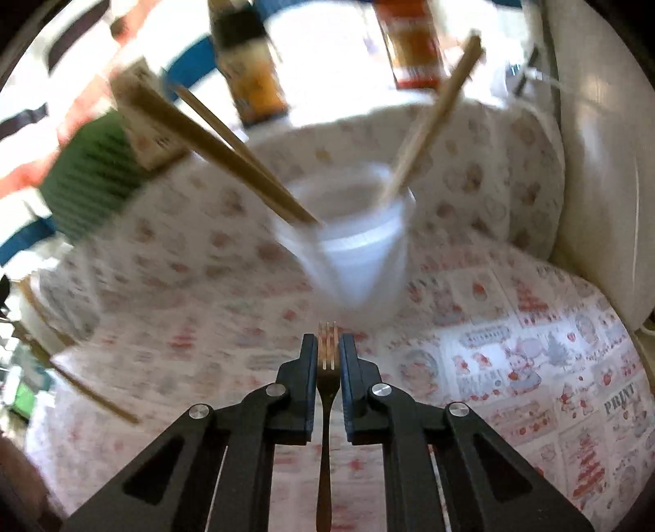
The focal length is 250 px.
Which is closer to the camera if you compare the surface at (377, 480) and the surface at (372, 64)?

surface at (377, 480)

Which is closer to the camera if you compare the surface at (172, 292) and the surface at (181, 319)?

surface at (181, 319)

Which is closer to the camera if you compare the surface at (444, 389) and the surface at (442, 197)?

surface at (444, 389)

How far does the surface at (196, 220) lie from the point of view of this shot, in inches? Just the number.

10.3

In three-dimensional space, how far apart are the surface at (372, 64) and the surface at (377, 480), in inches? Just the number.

18.2

